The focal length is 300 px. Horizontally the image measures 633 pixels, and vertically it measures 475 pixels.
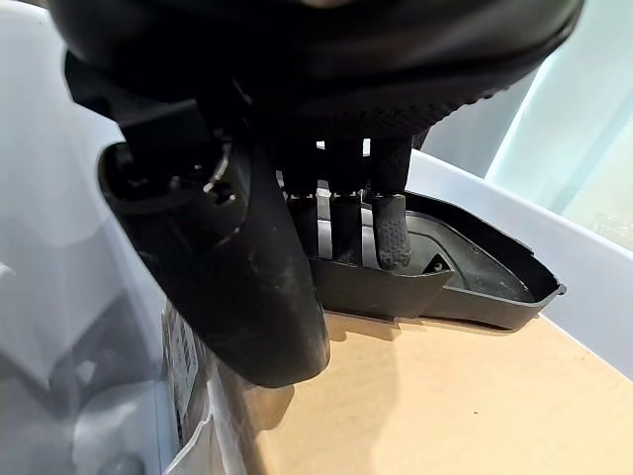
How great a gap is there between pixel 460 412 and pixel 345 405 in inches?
2.00

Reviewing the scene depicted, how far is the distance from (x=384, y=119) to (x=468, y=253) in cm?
16.9

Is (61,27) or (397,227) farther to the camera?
(397,227)

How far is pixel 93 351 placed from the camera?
23.7 cm

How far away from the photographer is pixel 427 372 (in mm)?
129

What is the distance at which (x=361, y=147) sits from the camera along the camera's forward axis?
0.114 meters

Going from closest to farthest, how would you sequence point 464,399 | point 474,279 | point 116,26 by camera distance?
point 116,26, point 464,399, point 474,279

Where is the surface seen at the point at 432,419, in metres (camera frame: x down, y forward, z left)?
(0.066, 0.115, -0.045)

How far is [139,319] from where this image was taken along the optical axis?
0.825 feet

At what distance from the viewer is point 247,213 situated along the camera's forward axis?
0.061m

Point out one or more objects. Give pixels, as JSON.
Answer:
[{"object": "cardboard liner", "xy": [445, 397]}]

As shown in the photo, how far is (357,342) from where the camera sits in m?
0.128

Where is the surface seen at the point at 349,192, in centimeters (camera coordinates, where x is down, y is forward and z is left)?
(-2.4, 13.1, -1.5)

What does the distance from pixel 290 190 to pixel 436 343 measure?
3.93 inches

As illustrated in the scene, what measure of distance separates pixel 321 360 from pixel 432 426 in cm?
5.5

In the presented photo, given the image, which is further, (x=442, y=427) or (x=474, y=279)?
(x=474, y=279)

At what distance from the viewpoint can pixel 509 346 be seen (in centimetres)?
16.5

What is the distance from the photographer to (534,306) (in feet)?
0.519
